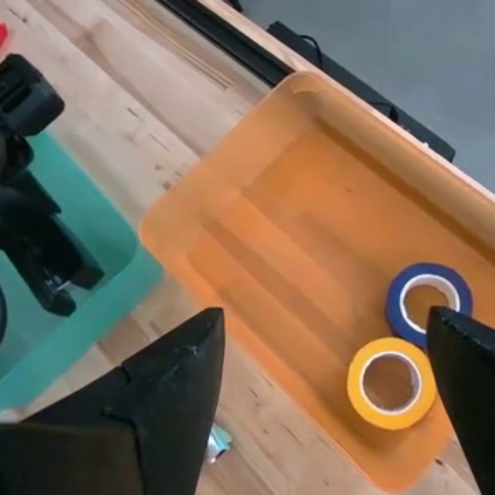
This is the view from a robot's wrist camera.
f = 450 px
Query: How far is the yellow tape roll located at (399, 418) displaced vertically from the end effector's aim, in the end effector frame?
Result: It's 6.2 inches down.
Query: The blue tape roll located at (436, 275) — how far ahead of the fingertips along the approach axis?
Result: Something like 8.2 inches.
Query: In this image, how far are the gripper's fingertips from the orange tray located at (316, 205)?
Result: approx 11.1 inches
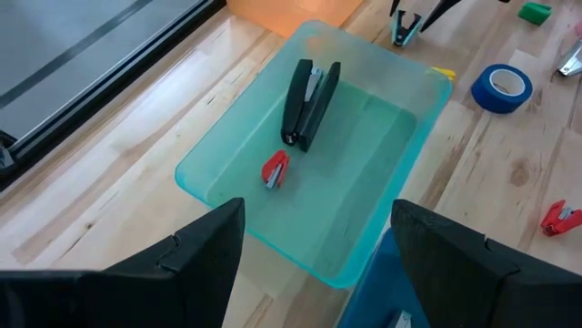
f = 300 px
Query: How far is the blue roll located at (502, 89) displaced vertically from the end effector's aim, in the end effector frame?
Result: It's 0.8 inches up.
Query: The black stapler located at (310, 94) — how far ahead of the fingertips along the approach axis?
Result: Something like 10.7 inches.
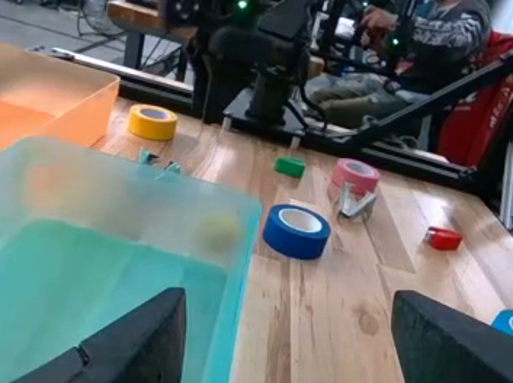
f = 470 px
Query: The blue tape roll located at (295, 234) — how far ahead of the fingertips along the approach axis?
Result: Something like 11.4 inches.
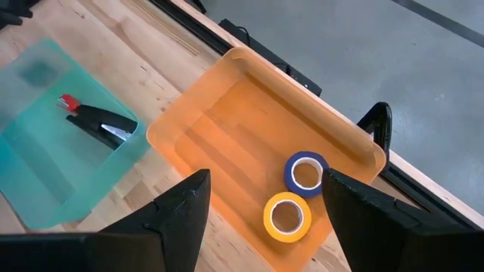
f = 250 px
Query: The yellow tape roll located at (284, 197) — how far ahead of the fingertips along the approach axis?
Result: Something like 6.9 inches.
